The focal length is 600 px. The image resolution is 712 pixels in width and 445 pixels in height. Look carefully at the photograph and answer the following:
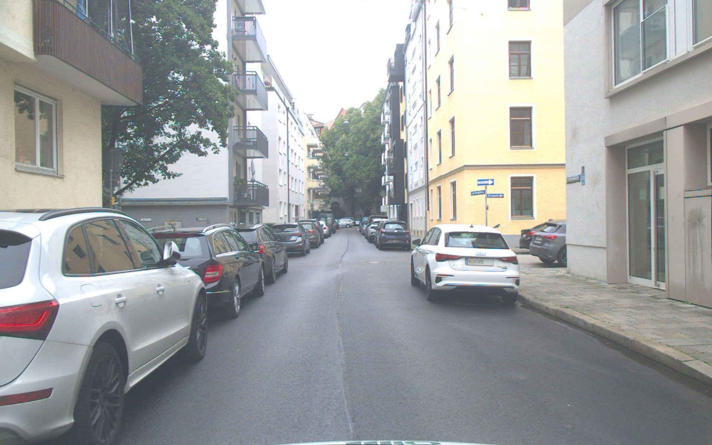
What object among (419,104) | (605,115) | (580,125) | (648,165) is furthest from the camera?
(419,104)

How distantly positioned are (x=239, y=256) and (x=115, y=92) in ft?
22.8

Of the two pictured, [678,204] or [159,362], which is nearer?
[159,362]

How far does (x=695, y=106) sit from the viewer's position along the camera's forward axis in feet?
32.1

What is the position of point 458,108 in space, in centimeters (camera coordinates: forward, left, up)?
(3108, -501, 545)

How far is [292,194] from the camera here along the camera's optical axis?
63848 mm

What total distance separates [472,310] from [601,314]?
2.21 meters

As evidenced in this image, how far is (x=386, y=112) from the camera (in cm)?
7195

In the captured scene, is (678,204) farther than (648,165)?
No

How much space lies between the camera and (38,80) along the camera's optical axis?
11.5 m

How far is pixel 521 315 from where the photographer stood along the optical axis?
10.1 m

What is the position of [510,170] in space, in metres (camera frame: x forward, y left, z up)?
(29.68, -7.36, 2.30)

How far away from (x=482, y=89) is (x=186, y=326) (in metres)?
25.9

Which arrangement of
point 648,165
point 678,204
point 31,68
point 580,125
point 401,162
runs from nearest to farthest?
1. point 678,204
2. point 31,68
3. point 648,165
4. point 580,125
5. point 401,162

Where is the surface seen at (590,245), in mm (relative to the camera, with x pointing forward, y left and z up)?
(14322, -5472, -607)

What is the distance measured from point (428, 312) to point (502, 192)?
2064 cm

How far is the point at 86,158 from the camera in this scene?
13.7m

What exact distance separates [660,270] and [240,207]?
85.8ft

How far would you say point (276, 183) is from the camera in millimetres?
52393

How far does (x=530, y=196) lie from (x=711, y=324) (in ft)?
72.6

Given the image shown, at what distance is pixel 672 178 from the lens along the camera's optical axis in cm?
1042

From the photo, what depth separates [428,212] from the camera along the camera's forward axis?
42330 millimetres

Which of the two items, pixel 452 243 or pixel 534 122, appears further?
pixel 534 122
